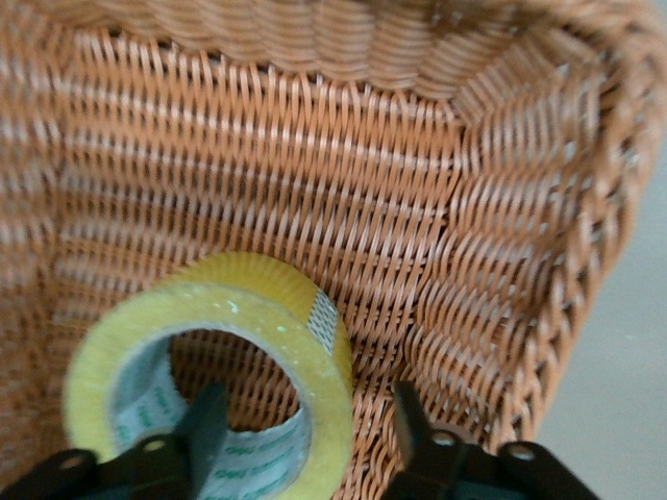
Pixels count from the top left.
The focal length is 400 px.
Q: Is it the spot at x=45, y=428 or the tape at x=262, y=283 that's closer to the camera?
A: the spot at x=45, y=428
B: the tape at x=262, y=283
A: B
Q: Depth-wise, how much farther is the spot at x=401, y=443 than the spot at x=627, y=192?
A: 0.8 centimetres
B: 2.3 centimetres
C: 4.1 centimetres
D: 1.3 centimetres
A: B
Q: If I'm looking through this camera, how far away is the spot at x=556, y=39?
A: 25.2 centimetres
B: 11.5 centimetres
A: B
Q: Estimate the camera's range to the spot at x=564, y=398.
A: 41.9 centimetres
B: 19.7 centimetres
C: 89.2 centimetres
D: 189.8 centimetres
A: B
Q: So is the spot at x=546, y=476 further from the camera than 4.7 centimetres, would you say?
A: Yes
B: No
A: A
